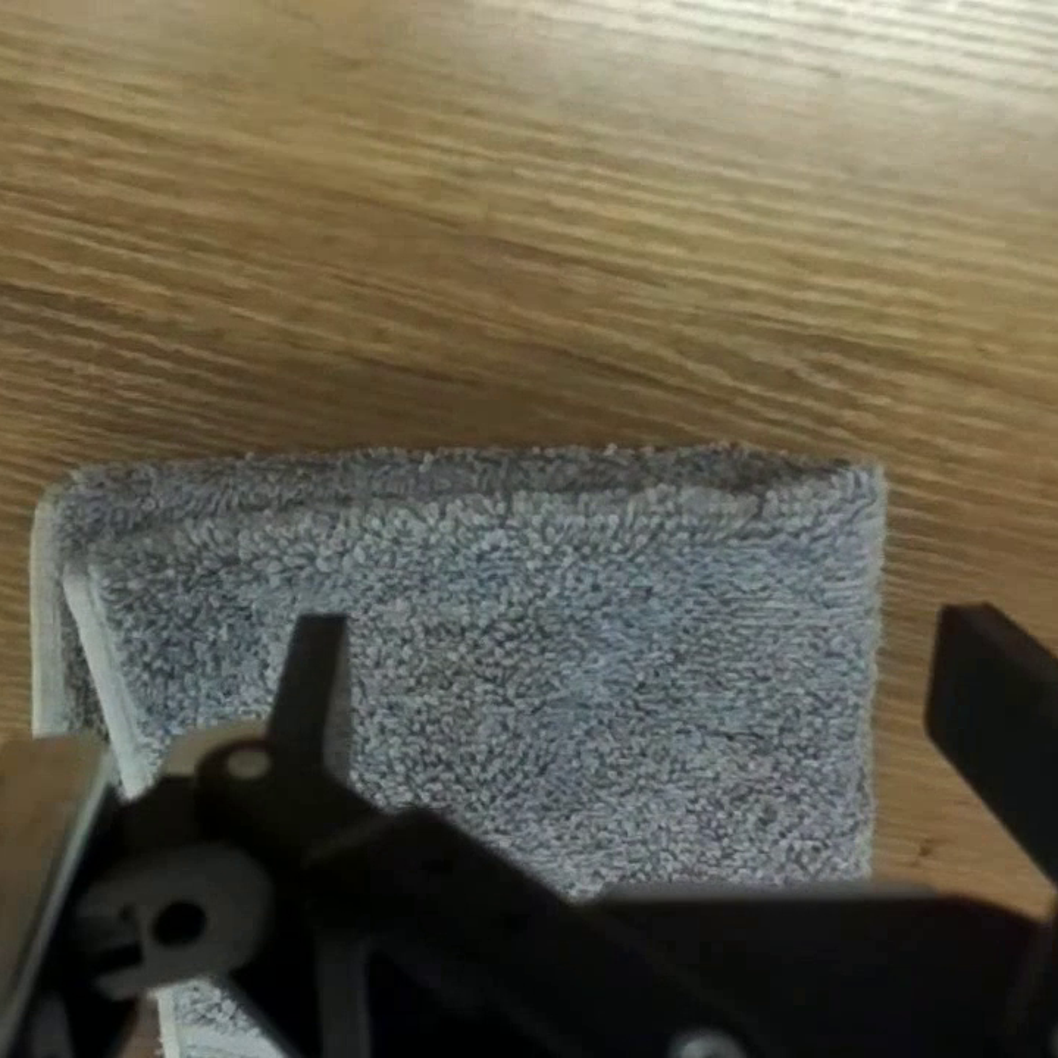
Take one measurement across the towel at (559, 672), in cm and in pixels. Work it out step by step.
Real size ≈ 19.0 cm
Endpoints: (35, 679), (874, 668)
Size in the image = √((874 − 35)² + (679 − 668)²) = 839 px
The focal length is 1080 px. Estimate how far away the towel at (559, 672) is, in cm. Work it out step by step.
Depth = focal length × real size ÷ size in the image = 1080 × 19.0 ÷ 839 = 24.5 cm
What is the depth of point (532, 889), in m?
0.09
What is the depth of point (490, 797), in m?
0.25
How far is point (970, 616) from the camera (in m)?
0.15
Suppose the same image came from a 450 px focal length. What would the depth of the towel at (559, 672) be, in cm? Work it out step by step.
Depth = focal length × real size ÷ size in the image = 450 × 19.0 ÷ 839 = 10.2 cm
